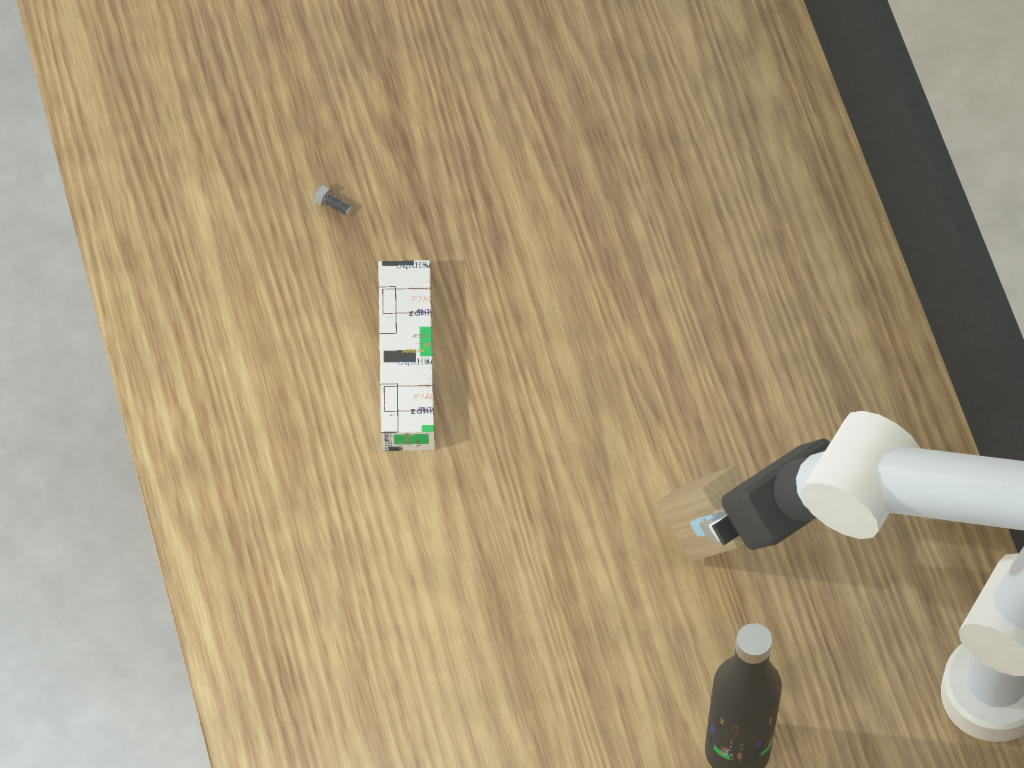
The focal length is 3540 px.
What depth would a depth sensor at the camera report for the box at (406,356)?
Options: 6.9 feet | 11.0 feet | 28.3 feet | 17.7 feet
11.0 feet
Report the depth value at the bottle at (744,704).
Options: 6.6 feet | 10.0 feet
10.0 feet
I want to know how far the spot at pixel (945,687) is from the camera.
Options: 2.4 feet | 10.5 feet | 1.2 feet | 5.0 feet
10.5 feet
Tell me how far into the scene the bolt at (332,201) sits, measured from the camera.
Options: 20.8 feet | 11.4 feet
11.4 feet
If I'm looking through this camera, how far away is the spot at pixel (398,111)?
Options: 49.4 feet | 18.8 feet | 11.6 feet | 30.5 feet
11.6 feet
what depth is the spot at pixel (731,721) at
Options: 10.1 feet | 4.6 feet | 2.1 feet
10.1 feet
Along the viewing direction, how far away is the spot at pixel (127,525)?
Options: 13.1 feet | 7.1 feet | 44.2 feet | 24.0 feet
13.1 feet
